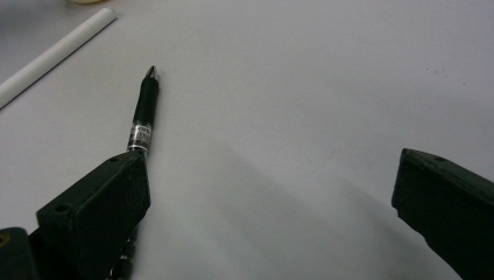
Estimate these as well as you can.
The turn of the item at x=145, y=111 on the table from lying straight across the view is 87 deg.
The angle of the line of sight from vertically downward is 34 deg.
